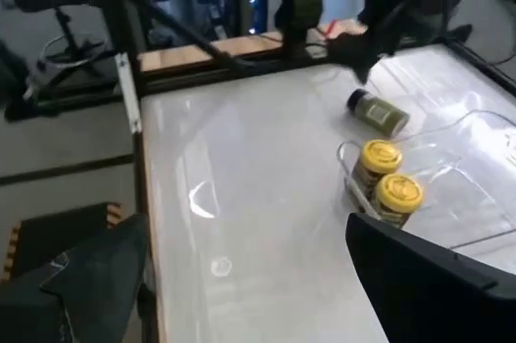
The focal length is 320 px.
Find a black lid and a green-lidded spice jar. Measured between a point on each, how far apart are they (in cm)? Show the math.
Black lid: pixel (359, 93), depth ~ 60.5 cm
Green-lidded spice jar: pixel (372, 109), depth ~ 57.5 cm
Offset across the image ~ 3.9 cm
Depth offset = 60.5 - 57.5 = 3.0 cm
Straight-line distance = sqrt(offset across the image**2 + depth offset**2) = sqrt(3.9**2 + 3.0**2) = 4.9 cm
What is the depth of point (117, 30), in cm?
58.5
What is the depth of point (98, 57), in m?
2.17
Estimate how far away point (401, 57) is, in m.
0.74
